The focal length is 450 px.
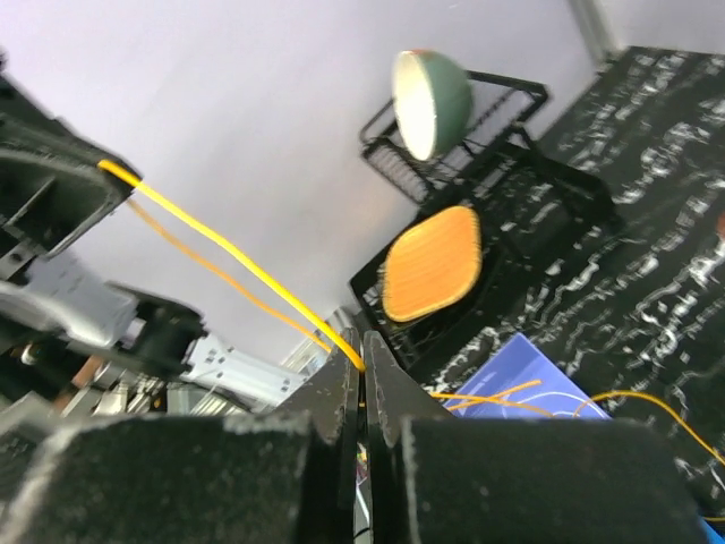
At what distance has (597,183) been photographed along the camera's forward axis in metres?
0.621

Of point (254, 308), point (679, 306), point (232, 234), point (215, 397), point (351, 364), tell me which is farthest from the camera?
point (215, 397)

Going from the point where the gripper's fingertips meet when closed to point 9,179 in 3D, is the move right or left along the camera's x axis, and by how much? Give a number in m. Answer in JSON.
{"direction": "left", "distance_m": 0.154}

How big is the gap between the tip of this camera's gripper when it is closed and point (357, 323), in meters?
0.767

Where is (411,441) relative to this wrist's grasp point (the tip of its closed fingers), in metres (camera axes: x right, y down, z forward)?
(0.005, -0.007, -0.115)

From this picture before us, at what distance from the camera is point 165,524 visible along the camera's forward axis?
0.097 feet

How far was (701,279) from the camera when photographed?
531 millimetres

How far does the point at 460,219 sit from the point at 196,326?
0.459 meters

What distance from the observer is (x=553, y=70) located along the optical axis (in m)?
0.846

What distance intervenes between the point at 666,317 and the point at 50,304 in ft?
2.194

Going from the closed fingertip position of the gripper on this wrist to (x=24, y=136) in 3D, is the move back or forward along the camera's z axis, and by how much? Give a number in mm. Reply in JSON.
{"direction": "forward", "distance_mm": 40}

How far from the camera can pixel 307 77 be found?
2.292ft

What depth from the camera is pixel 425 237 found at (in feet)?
2.679

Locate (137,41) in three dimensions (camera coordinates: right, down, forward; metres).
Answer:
(-0.314, -0.322, 0.600)

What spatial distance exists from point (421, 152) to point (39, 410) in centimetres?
71.5

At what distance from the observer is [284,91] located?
2.290 feet

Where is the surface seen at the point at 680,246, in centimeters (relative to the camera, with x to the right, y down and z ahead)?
(40.4, -3.9, 56.6)

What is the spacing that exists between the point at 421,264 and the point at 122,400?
3.672ft

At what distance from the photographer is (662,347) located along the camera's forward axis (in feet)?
1.709

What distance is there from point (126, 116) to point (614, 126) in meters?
0.770

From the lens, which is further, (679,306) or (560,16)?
(560,16)

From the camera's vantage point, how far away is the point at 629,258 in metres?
0.602

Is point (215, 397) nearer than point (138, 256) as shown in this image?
No

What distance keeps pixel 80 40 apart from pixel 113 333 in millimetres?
398

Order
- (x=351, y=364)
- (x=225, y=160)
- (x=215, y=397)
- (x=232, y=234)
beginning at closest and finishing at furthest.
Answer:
(x=351, y=364) → (x=225, y=160) → (x=232, y=234) → (x=215, y=397)

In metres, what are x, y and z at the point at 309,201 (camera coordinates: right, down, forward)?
(-0.104, -0.138, 0.808)

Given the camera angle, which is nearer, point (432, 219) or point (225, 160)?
point (225, 160)
